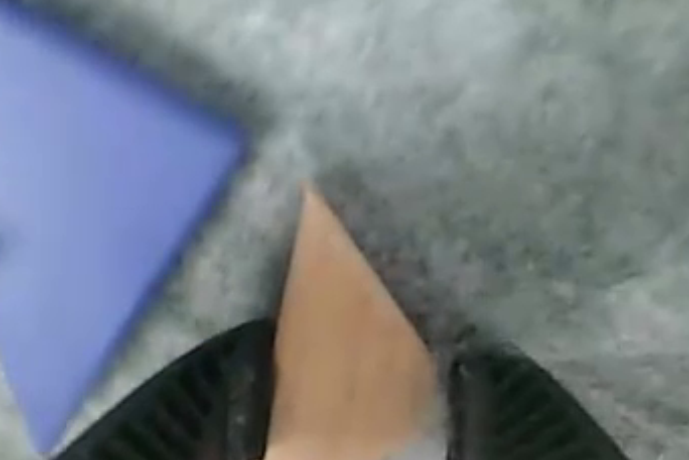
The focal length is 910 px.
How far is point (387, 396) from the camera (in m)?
0.112
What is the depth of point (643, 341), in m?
0.117
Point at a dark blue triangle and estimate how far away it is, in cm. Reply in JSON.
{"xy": [45, 198], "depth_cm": 10.4}
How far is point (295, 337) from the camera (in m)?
0.110
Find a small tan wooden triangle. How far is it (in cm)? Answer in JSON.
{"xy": [335, 331], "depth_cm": 11.0}
